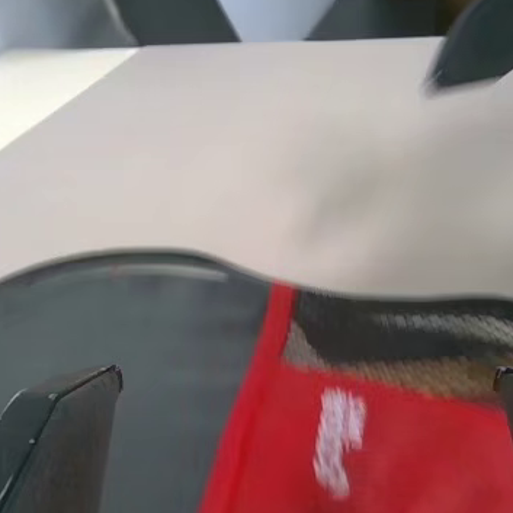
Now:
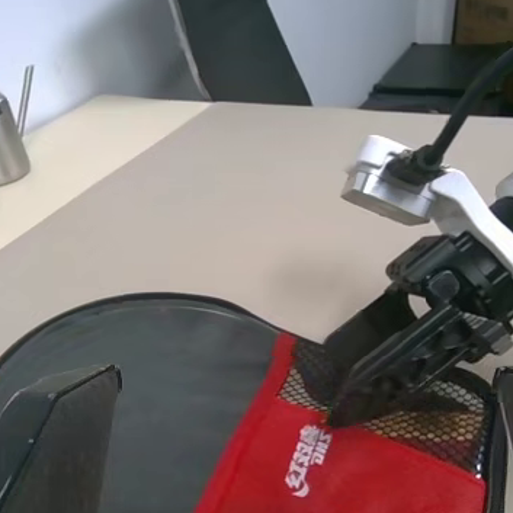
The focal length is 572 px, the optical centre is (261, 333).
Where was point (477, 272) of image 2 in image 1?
moved
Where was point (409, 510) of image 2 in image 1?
[487, 489]
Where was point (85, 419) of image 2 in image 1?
on the gripper
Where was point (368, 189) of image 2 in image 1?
moved
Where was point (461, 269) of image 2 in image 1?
moved
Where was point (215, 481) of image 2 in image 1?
[217, 481]
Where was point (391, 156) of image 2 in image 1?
moved
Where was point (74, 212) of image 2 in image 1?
out of view
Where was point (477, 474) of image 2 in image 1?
out of view
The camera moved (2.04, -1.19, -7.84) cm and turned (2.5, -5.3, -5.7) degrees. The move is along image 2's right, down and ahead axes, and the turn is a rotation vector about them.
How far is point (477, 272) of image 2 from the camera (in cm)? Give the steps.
Same point in image 1: it moved, so can't triangulate
Depth ~ 26.1 cm
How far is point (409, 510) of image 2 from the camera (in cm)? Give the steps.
Same point in image 1: (487, 489)
Lens distortion: small
With the camera's turn undone = (487, 489) rotated by (-2.5, 5.3, 5.7) degrees = (535, 549)
Disparity in x = 535 - 409 = 126 px
Pixels from centre = 535 - 261 = 274 px
Depth = (focal length * move right - pixels from centre * move ahead) / disparity = (572 * 2.04 - 274 * (-7.84)) / 126 = (1166.88 - (-2148.16)) / 126 = 3315.04 / 126 = 26.3 cm
